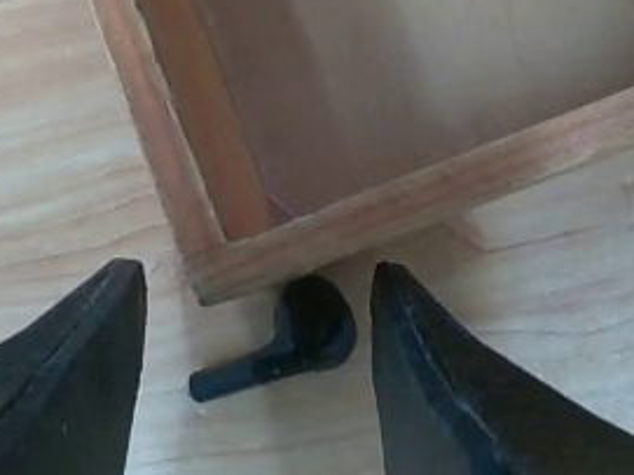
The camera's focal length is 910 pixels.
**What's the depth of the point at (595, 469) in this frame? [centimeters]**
7.2 cm

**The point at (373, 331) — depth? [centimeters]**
15.1 cm

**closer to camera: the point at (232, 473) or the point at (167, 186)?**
the point at (167, 186)

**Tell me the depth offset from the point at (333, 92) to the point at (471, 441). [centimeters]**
-8.3 cm

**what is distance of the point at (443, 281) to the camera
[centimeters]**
16.4 cm

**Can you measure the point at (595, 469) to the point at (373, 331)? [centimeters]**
7.9 cm

